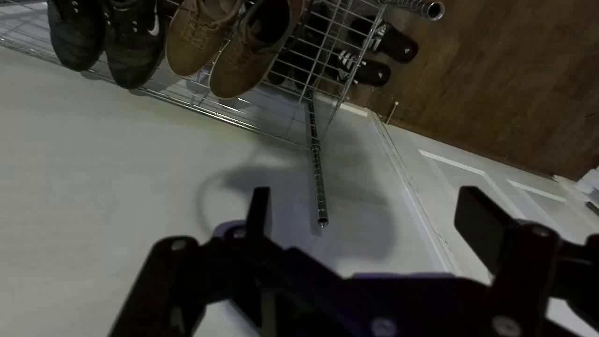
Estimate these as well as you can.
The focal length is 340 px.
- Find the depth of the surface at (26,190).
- Around 48.8 centimetres.
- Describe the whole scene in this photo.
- The view is tilted and shows a metal wire rack with several shoes on it, including a dark pair and a brown pair, beside a pale wall. A brown floor and a white panelled surface are on the right, with black and white footwear near the rack. Dark gripper parts fill the bottom of the view.
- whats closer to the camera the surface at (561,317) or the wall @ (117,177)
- The wall @ (117,177).
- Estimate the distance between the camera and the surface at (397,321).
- Around 7.2 centimetres.
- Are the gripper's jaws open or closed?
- Open
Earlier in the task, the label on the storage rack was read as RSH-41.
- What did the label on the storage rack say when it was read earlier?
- The label on the storage rack said RSH-41.
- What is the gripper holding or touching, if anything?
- Nothing
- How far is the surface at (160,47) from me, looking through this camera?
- Around 70.6 centimetres.
